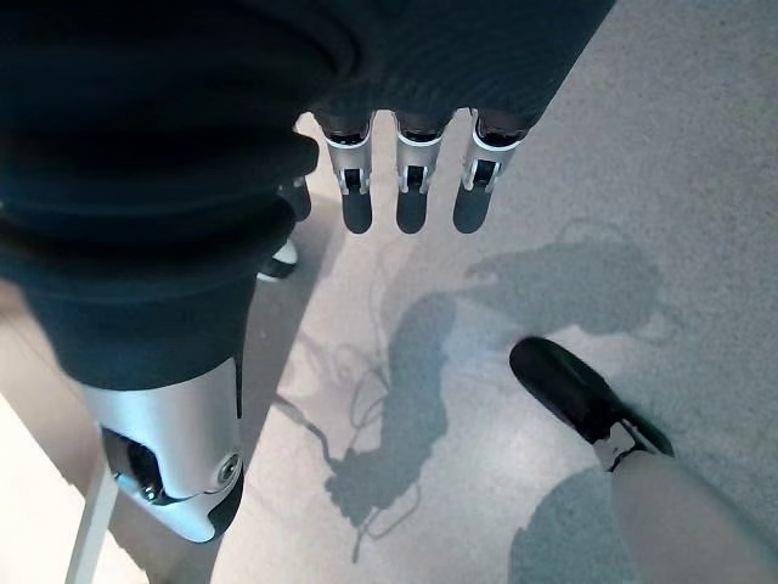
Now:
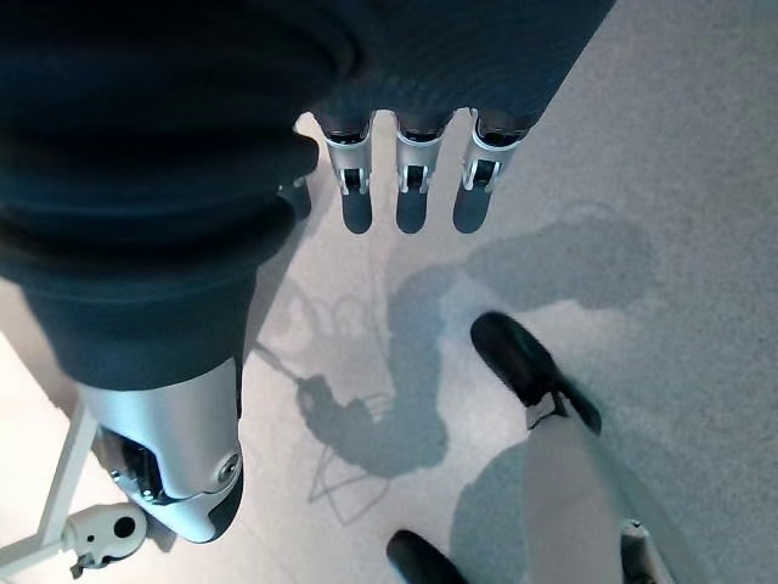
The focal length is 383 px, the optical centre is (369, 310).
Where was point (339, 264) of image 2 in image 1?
[356, 303]
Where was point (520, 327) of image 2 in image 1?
[565, 351]
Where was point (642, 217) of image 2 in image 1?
[679, 220]
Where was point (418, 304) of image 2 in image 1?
[447, 337]
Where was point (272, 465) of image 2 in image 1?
[303, 530]
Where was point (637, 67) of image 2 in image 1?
[647, 72]
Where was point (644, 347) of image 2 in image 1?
[707, 359]
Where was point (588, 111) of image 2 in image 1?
[603, 120]
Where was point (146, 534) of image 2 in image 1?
out of view
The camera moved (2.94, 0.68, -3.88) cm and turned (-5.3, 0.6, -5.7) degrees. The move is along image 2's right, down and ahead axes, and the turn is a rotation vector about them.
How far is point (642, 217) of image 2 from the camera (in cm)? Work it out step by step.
In image 1: (679, 220)
Lens distortion: small
Corrected for the turn = (679, 220) rotated by (5.3, -0.6, 5.7) degrees = (689, 215)
Disparity in x = 689 − 642 = 47 px
Pixels from centre = 689 − 369 = 320 px
Depth = (focal length × move right − pixels from centre × move ahead) / disparity = (383 × 2.94 − 320 × (-3.88)) / 47 = (1126.02 − (-1241.6)) / 47 = 2367.62 / 47 = 50.4 cm
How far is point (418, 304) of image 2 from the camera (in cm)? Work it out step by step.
In image 1: (447, 337)
Lens distortion: small
Corrected for the turn = (447, 337) rotated by (5.3, -0.6, 5.7) degrees = (441, 309)
Disparity in x = 441 − 418 = 23 px
Pixels from centre = 441 − 369 = 72 px
Depth = (focal length × move right − pixels from centre × move ahead) / disparity = (383 × 2.94 − 72 × (-3.88)) / 23 = (1126.02 − (-279.36)) / 23 = 1405.38 / 23 = 61.1 cm
